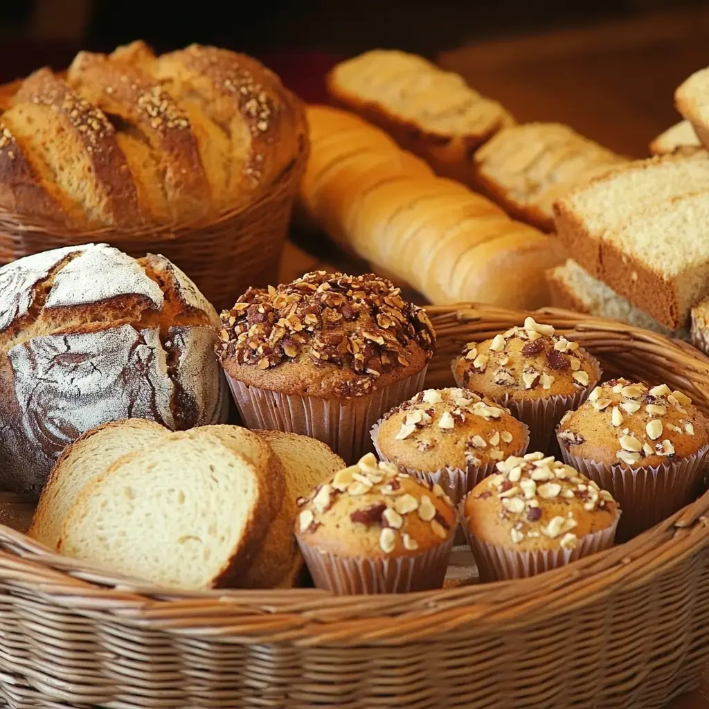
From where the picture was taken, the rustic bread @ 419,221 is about one hundred nine centimetres away.
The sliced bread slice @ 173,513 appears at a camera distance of seventy centimetres.
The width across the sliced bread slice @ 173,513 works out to nine centimetres.
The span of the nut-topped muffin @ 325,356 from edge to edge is eleven centimetres.
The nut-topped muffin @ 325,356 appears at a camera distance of seventy-eight centimetres.
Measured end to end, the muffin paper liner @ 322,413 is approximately nine centimetres.
